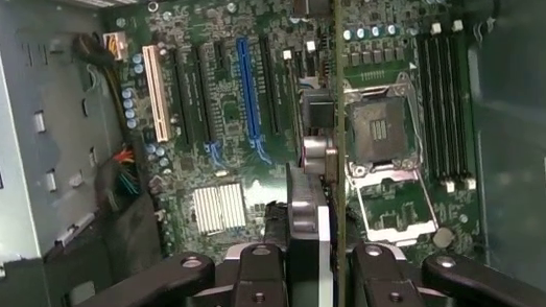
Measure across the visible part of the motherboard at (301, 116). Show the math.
Physical span ≈ 31.2 cm
Opposite edges: (139, 138), (468, 94)
Span in pixels = √((468 - 139)² + (138 - 94)²) = 332 px
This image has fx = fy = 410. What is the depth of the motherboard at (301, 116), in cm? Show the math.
Distance = focal length × physical span / span in pixels = 410 × 31.2 / 332 = 38.5 cm
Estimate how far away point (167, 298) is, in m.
0.09
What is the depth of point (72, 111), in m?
0.30
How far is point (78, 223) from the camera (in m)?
0.28
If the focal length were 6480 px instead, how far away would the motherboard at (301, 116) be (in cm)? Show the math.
Distance = focal length × physical span / span in pixels = 6480 × 31.2 / 332 = 609.0 cm
